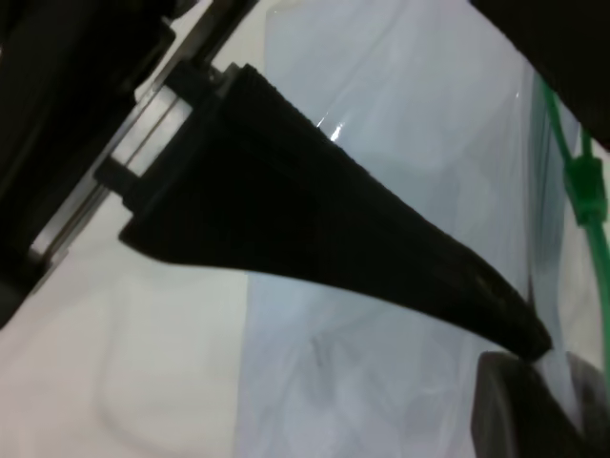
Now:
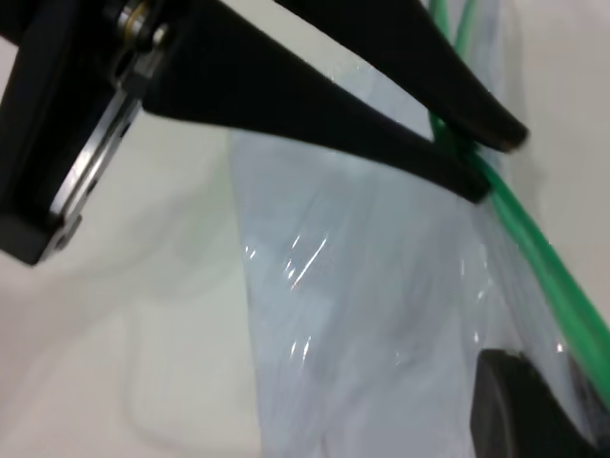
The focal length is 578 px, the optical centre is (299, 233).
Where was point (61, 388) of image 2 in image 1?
[43, 338]
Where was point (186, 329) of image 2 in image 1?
[180, 284]
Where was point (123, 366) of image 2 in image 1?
[111, 318]
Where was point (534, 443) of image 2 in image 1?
on the gripper
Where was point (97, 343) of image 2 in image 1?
[83, 293]
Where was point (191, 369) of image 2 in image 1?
[184, 326]
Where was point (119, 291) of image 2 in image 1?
[109, 239]
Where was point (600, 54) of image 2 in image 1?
out of view
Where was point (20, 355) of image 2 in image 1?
out of view
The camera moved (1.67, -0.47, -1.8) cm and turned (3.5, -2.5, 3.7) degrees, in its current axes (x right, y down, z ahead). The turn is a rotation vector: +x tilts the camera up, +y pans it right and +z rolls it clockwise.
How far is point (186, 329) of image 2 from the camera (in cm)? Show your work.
Match in image 1: (180, 284)
Lens distortion: small
Without the rotation = (180, 284) rotated by (-3.5, 2.5, -3.7) degrees = (210, 326)
Disparity in x = 210 - 186 = 24 px
Pixels from centre = 210 - 299 = -89 px
Depth = (focal length * move right - pixels from centre * move ahead) / disparity = (578 * 1.67 - (-89) * (-1.8)) / 24 = (965.26 - 160.2) / 24 = 805.06 / 24 = 33.5 cm
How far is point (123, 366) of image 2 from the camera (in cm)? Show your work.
Match in image 1: (111, 318)
Lens distortion: small
Without the rotation = (111, 318) rotated by (-3.5, 2.5, -3.7) degrees = (143, 364)
Disparity in x = 143 - 123 = 20 px
Pixels from centre = 143 - 299 = -156 px
Depth = (focal length * move right - pixels from centre * move ahead) / disparity = (578 * 1.67 - (-156) * (-1.8)) / 20 = (965.26 - 280.8) / 20 = 684.46 / 20 = 34.2 cm
